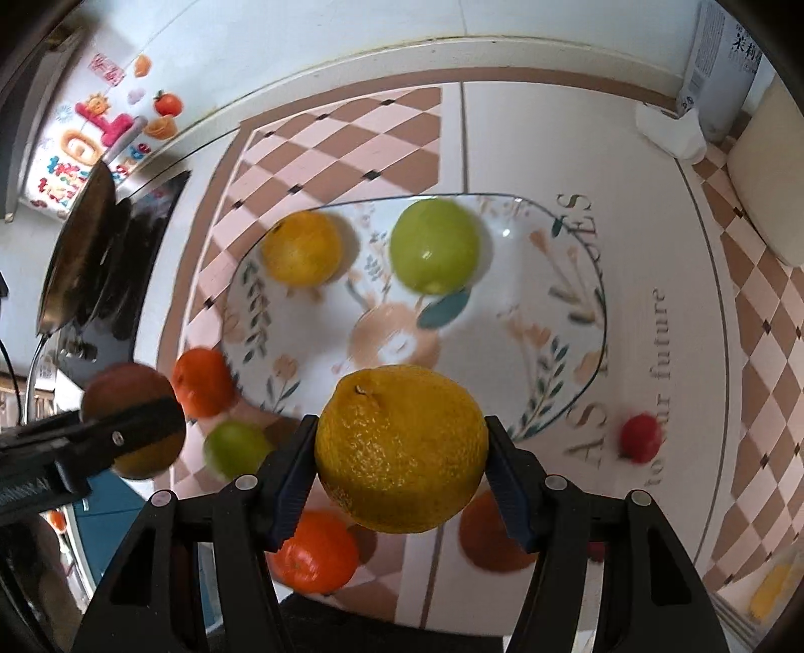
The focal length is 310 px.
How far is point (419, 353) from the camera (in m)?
0.201
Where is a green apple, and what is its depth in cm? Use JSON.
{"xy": [433, 236], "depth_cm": 16.1}
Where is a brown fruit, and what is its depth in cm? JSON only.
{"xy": [149, 386], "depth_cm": 11.0}
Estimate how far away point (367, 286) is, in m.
0.222
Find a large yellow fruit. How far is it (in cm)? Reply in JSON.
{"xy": [403, 436], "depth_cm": 8.7}
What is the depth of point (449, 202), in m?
0.165
